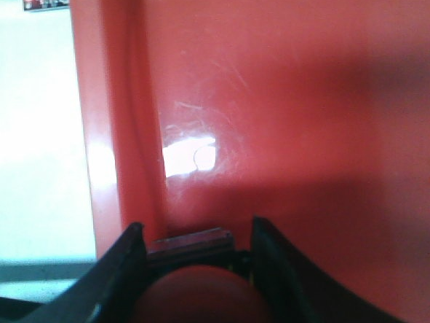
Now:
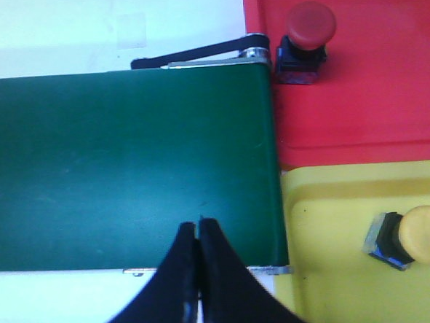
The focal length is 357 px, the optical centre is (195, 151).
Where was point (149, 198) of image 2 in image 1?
out of view
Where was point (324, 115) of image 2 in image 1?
out of view
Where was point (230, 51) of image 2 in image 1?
out of view
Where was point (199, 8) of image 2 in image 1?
[16, 96]
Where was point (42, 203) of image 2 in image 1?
out of view
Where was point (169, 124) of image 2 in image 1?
out of view
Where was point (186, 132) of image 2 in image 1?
out of view
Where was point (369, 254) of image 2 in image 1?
out of view
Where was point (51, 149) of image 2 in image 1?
out of view
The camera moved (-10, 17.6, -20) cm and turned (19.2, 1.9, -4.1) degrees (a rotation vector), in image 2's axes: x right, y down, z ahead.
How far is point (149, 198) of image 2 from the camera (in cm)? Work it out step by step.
Same point in image 1: out of view, so can't triangulate
Estimated depth ≈ 25.4 cm
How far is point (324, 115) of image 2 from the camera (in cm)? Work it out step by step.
Same point in image 1: out of view, so can't triangulate
Estimated depth ≈ 33.3 cm
